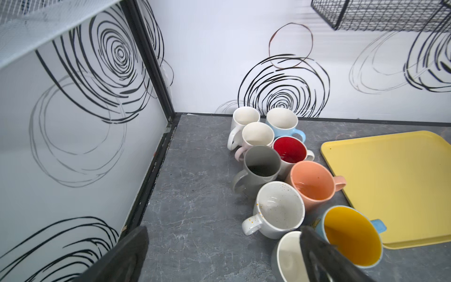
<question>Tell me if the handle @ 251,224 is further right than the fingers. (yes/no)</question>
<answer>Yes</answer>
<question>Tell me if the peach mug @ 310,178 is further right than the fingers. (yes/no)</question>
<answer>Yes</answer>
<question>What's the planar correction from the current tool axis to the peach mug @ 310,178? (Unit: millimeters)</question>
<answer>The in-plane displacement from the gripper axis to the peach mug @ 310,178 amounts to 215 mm to the right and 154 mm down.</answer>
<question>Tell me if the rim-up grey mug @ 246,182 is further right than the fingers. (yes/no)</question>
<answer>Yes</answer>
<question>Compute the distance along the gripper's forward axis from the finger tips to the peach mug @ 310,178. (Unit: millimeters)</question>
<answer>241 mm more.</answer>
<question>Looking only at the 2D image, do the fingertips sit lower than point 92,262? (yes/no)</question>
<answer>No.</answer>
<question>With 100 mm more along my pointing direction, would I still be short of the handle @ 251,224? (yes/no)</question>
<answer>Yes</answer>
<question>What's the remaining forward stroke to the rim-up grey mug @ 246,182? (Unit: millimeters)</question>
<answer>Estimated 224 mm.</answer>
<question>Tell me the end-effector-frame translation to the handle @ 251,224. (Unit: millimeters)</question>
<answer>The TCP reaches the handle @ 251,224 after a tool-frame translation of 54 mm to the right, 167 mm down and 135 mm forward.</answer>
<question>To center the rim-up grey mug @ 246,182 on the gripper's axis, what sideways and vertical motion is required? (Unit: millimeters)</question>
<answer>Shift 56 mm to the right and 150 mm down.</answer>
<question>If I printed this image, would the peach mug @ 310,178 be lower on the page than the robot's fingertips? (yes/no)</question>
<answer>No.</answer>
